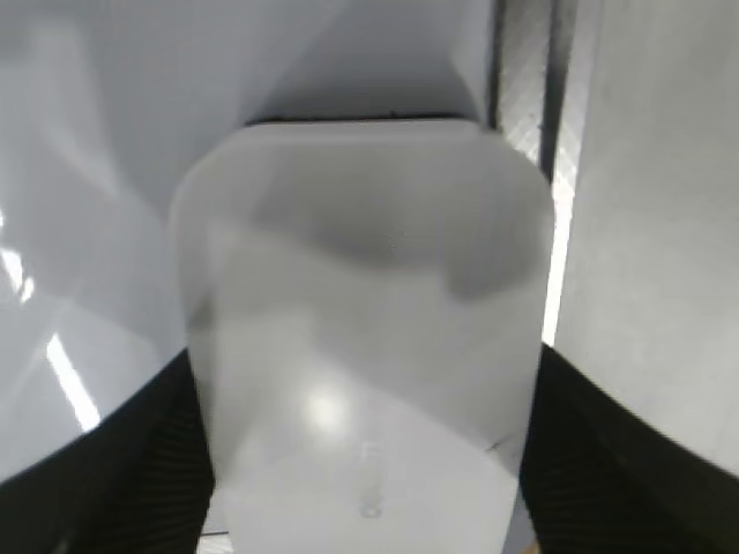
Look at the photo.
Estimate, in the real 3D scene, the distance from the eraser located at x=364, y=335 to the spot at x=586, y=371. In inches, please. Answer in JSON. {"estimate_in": 3.7}
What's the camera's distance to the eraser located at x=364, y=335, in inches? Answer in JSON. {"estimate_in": 3.7}
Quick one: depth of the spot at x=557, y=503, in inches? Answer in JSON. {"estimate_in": 3.7}
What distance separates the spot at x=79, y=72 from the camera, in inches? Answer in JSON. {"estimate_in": 4.0}
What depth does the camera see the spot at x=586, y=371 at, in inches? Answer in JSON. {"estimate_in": 6.4}
